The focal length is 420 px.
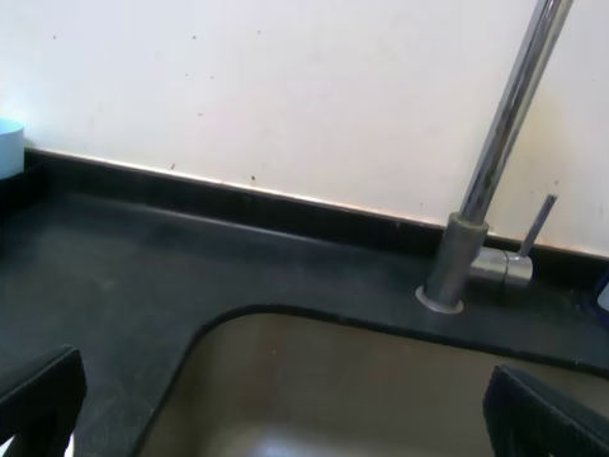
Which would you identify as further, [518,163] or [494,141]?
[518,163]

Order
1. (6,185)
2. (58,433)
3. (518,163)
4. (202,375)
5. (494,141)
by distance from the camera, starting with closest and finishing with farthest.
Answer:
(58,433) < (202,375) < (494,141) < (6,185) < (518,163)

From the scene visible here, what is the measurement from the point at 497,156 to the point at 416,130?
0.118m

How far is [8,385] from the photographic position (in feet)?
0.241

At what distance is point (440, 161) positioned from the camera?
0.479 meters

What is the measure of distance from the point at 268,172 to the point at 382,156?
0.438 feet

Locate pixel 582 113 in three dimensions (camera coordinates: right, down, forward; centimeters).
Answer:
(29.4, -12.1, 45.2)

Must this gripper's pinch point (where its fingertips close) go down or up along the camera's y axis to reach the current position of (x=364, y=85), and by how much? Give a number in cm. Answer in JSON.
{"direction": "up", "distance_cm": 18.9}

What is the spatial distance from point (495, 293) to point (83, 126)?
514 millimetres

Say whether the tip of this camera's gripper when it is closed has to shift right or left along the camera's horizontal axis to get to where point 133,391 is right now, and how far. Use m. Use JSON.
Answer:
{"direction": "left", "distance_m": 0.109}

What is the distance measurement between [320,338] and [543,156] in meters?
0.321

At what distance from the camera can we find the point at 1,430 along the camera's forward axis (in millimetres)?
67

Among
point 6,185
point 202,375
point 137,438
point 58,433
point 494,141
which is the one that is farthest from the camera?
point 6,185

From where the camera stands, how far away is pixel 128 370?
28.3 centimetres

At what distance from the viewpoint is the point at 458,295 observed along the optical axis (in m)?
0.417

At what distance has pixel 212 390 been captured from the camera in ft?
1.096

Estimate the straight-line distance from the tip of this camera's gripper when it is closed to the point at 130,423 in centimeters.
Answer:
19.9

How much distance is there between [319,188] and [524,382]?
0.422 meters

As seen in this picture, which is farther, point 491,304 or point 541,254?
point 541,254

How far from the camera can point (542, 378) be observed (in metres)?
0.386

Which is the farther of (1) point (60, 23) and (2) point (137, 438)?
(1) point (60, 23)

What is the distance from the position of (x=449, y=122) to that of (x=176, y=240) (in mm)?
325

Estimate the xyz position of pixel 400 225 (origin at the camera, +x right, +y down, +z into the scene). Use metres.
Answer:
(0.111, -0.004, 0.492)

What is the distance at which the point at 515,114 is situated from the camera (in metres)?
0.352

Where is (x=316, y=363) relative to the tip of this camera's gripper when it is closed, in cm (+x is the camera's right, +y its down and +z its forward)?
(1.5, 8.7, 28.0)

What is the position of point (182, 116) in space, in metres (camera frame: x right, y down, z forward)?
(-0.142, -0.130, 0.476)

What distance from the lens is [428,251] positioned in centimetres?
50.3
